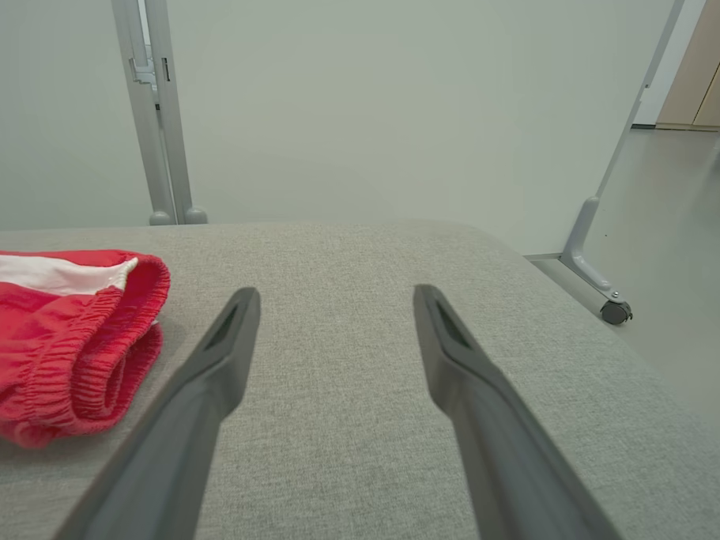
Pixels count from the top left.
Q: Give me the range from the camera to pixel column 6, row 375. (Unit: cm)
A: 15.6 cm.
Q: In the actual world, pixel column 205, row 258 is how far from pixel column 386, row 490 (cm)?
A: 24.8 cm.
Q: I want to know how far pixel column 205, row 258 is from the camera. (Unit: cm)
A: 34.7 cm.
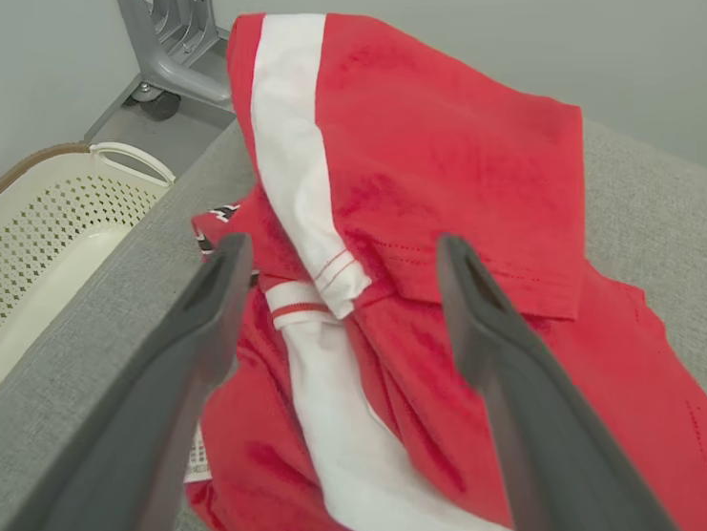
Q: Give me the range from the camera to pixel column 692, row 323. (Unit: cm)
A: 26.5 cm.
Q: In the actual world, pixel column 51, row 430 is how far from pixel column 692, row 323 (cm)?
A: 32.8 cm.
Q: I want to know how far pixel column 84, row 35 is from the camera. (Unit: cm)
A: 51.3 cm.
